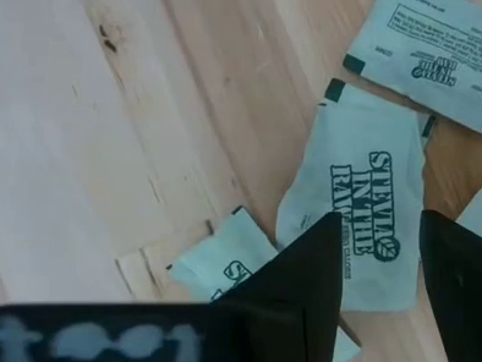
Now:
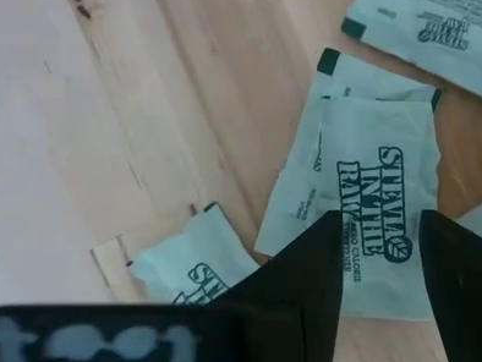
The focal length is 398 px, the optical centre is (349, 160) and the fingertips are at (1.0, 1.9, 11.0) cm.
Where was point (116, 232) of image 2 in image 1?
[139, 244]
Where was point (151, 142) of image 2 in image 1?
[169, 162]
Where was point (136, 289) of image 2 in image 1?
[157, 293]
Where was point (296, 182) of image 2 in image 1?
[302, 198]
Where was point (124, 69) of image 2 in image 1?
[145, 95]
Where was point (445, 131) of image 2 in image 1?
[436, 158]
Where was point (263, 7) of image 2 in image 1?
[273, 45]
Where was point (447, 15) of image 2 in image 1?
[437, 54]
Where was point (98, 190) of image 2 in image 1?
[121, 205]
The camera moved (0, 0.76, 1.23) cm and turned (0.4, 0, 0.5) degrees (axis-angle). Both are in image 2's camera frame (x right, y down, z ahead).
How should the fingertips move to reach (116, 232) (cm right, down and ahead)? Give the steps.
In image 1: (139, 244)
Lens distortion: small
Corrected for the turn = (139, 244) rotated by (-0.4, 0, -0.5) degrees = (139, 249)
Shift in x = 139 - 116 = 23 px
Pixels from centre = 139 - 349 = -210 px
Depth = (focal length * move right - pixels from centre * move ahead) / shift = (398 * 0 - (-210) * 1.23) / 23 = (0 - (-258.3)) / 23 = 258.3 / 23 = 11.2 cm
Right of the camera = (x - centre x) * depth / focal length = (116 - 349) * 11.2 / 398 = -6.6 cm
Down from the camera = (y - centre y) * depth / focal length = (232 - 160) * 11.2 / 398 = 2.0 cm
From the fingertips = (right, down, depth) - fingertips = (-6.6, 2.0, 11.2) - (1.0, 1.9, 11.0) = (-7.6, 0.1, 0.2) cm
Between the fingers? no
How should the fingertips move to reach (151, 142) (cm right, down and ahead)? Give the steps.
In image 1: (169, 162)
Lens distortion: small
Corrected for the turn = (169, 162) rotated by (-0.4, 0, -0.5) degrees = (169, 166)
Shift in y = 166 - 142 = 24 px
Pixels from centre = 166 - 160 = 6 px
Depth = (focal length * move down - pixels from centre * move ahead) / shift = (398 * 0.76 - 6 * 1.23) / 24 = (302.48 - 7.38) / 24 = 295.1 / 24 = 12.3 cm
Right of the camera = (x - centre x) * depth / focal length = (151 - 349) * 12.3 / 398 = -6.1 cm
Down from the camera = (y - centre y) * depth / focal length = (142 - 160) * 12.3 / 398 = -0.6 cm
From the fingertips = (right, down, depth) - fingertips = (-6.1, -0.6, 12.3) - (1.0, 1.9, 11.0) = (-7.1, -2.5, 1.3) cm
Between the fingers? no
